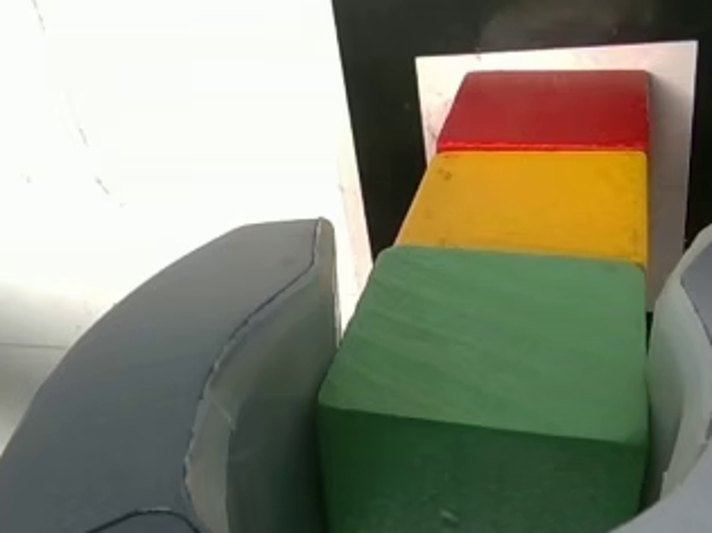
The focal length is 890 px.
Is the green cube near <498, 398> at less than 80 mm from the camera? Reply YES or NO.
NO.
What's the spatial distance between the green cube near <498, 398> and the spot at pixel <371, 184>?
131 mm.
What's the camera's distance to the red cube near <543, 114>?
182 mm.
Report the point-to-point distance between the red cube near <543, 114> and the spot at pixel <627, 116>.
16 mm.
How far apart, point to point, are the spot at pixel <349, 525> and the yellow cube near <530, 211>?
65 mm.
The yellow cube near <530, 211>: more than 300 mm from the lens or not? Reply YES or NO.
NO.
In this picture, how far from the camera is the spot at pixel <539, 199>?
155 mm.
